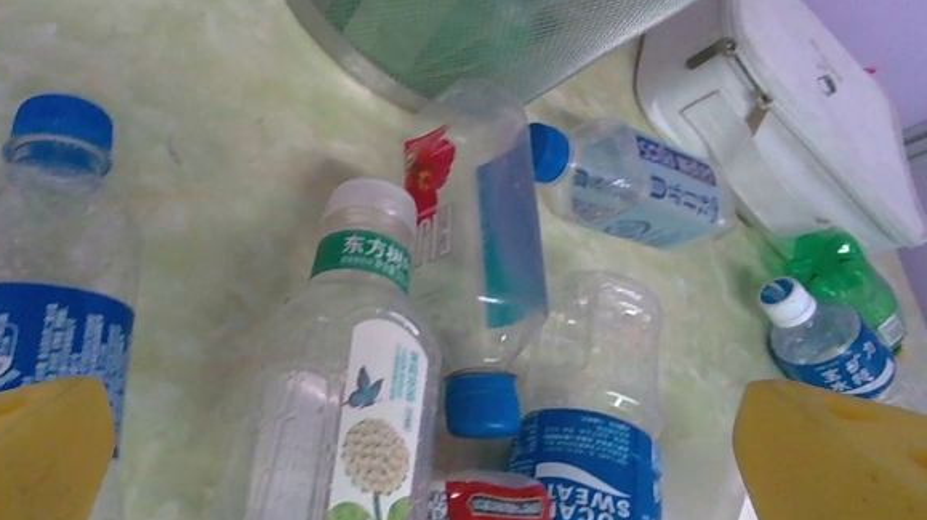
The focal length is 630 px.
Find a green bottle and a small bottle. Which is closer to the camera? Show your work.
Green bottle: at (828, 263), depth ≈ 47.5 cm
Small bottle: at (618, 183), depth ≈ 35.4 cm
Depths: 35.4 < 47.5
Answer: small bottle
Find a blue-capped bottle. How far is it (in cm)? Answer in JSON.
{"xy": [24, 303], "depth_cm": 15.7}
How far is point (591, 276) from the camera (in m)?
0.308
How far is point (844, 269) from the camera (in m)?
0.466
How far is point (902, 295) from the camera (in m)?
0.681
